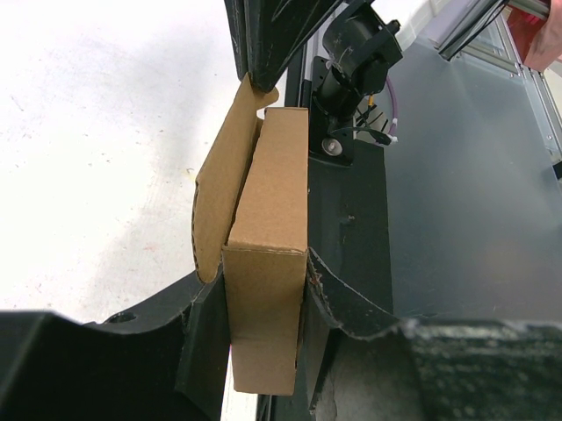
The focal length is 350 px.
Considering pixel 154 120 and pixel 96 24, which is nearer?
pixel 154 120

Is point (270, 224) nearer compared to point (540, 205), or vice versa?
point (270, 224)

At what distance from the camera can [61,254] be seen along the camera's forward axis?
1.032ft

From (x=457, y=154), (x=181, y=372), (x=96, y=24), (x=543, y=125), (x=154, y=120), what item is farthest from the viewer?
(x=543, y=125)

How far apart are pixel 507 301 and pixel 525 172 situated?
10.75 inches

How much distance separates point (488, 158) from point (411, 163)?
0.177 meters

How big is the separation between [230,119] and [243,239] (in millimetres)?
55

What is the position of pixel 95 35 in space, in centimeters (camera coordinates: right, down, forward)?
(-23.6, -23.0, 43.7)

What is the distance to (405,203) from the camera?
1.566 feet

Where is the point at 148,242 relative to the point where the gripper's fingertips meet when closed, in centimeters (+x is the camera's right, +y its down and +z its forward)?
(-12.5, 1.1, 19.5)

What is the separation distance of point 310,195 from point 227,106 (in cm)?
16.0

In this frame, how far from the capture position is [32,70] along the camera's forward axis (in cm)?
38.7

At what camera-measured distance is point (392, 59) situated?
0.385m

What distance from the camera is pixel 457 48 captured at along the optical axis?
67.1cm

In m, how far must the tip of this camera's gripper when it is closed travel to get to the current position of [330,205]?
0.294

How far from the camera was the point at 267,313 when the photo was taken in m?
0.116

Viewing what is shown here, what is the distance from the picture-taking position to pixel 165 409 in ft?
0.206

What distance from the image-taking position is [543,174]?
2.034ft

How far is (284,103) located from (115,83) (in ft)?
0.716

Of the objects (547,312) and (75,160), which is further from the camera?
(547,312)

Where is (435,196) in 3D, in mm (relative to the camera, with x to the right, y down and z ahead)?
(228, -27, 503)

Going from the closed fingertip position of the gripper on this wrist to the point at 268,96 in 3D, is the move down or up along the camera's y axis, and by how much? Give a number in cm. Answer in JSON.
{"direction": "up", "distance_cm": 8.6}

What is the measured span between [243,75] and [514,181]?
573 mm

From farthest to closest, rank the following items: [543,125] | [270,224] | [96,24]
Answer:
[543,125], [96,24], [270,224]

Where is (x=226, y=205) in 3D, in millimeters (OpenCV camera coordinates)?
(-17, -3, 113)

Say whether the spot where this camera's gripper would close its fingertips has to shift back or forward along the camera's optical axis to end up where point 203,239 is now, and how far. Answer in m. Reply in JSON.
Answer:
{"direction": "back", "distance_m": 0.055}

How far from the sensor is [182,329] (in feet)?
0.203
